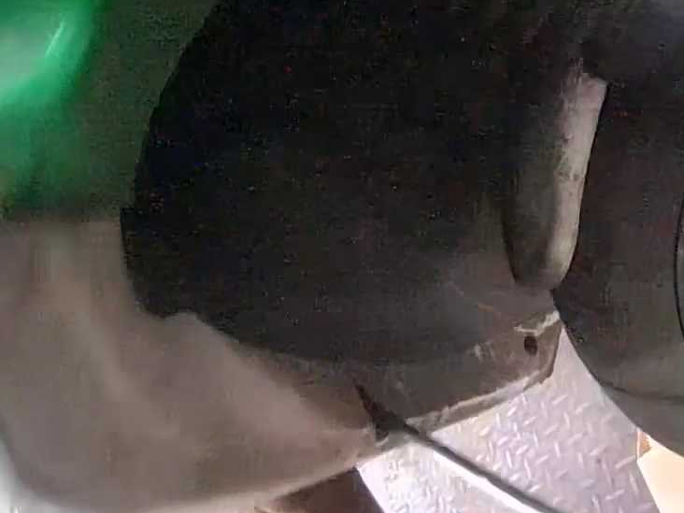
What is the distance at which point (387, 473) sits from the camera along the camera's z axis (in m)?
1.033

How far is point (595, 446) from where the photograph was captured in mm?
618

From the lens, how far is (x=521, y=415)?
752 mm

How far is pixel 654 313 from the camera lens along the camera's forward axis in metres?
0.251

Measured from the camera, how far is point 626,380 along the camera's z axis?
27.8 cm

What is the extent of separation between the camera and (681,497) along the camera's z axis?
0.413 m
